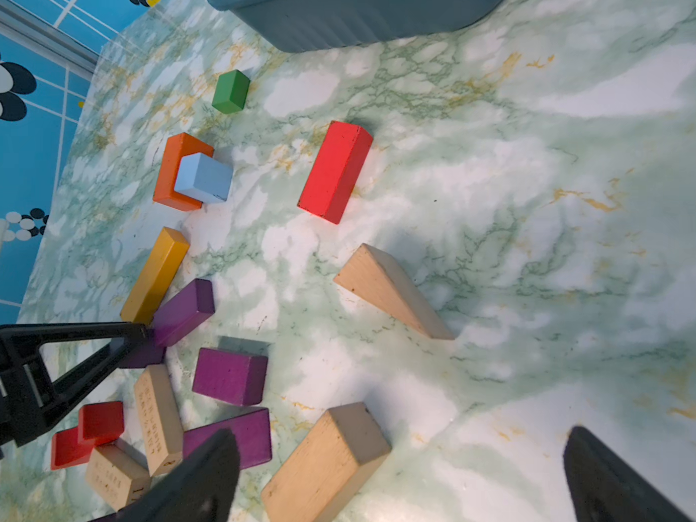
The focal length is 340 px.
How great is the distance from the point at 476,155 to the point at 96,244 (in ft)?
1.557

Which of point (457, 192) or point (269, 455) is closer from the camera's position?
point (457, 192)

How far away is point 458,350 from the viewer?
0.530 ft

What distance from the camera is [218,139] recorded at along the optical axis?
0.341 meters

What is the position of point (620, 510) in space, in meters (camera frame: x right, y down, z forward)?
(0.055, 0.047, 0.063)

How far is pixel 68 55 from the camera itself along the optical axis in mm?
674

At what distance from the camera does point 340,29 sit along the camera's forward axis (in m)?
0.232

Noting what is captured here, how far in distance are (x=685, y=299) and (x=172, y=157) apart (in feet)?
1.202

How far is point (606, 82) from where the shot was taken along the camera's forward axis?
145 millimetres

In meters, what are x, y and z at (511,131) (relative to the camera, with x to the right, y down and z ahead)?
(0.088, -0.064, 0.168)

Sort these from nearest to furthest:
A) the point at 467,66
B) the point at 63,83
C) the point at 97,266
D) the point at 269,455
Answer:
the point at 467,66 < the point at 269,455 < the point at 97,266 < the point at 63,83

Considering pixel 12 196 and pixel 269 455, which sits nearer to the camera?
pixel 269 455

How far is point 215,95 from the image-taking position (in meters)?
0.332

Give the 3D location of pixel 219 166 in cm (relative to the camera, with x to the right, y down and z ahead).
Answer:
(-10.7, -7.6, 30.4)

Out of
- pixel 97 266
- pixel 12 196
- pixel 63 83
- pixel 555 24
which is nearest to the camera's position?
pixel 555 24

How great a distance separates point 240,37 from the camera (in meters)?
0.361

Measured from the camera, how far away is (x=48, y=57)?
2.188 feet

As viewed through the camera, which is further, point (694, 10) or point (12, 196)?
point (12, 196)

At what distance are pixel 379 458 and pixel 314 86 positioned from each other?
9.76 inches

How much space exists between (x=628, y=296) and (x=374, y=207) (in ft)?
0.450

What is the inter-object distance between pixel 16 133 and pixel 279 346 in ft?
2.267

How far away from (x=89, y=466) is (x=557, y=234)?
39.7cm

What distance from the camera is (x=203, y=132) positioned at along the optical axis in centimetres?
36.2
